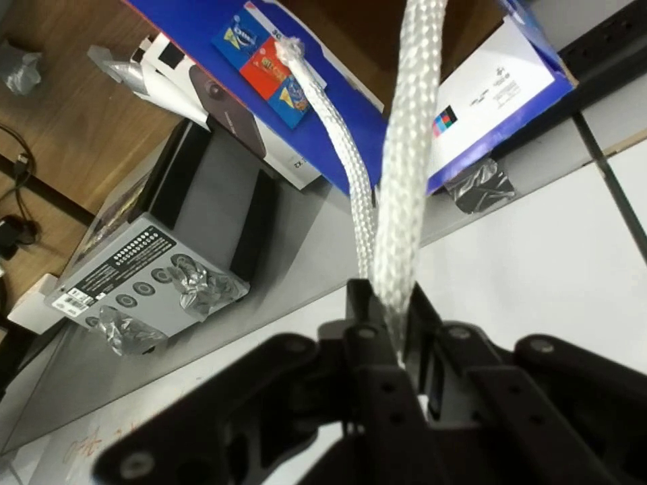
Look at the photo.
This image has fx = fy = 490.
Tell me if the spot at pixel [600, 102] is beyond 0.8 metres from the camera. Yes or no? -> no
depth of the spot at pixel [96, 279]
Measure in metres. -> 0.535 metres or so.
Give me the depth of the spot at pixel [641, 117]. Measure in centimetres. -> 34.9 centimetres, roughly.
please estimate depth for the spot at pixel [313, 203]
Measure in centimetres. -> Estimated at 60.5 centimetres.
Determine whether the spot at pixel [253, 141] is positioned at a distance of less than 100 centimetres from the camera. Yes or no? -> yes
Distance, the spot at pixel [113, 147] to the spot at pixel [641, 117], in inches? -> About 23.6 inches, straight-line.
